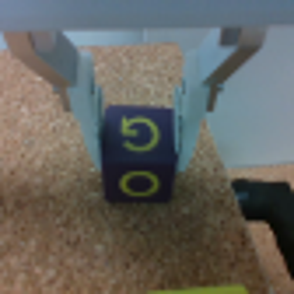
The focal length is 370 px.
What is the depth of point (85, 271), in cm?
16.7
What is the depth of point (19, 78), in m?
0.279
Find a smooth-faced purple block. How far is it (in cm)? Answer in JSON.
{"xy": [138, 155], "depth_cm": 18.5}
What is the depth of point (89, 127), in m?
0.174
